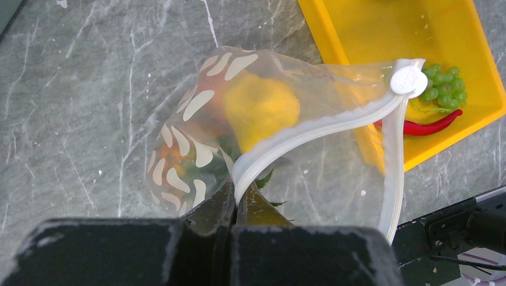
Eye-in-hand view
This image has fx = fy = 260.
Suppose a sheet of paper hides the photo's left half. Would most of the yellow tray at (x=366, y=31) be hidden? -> no
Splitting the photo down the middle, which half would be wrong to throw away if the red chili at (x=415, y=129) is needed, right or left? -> right
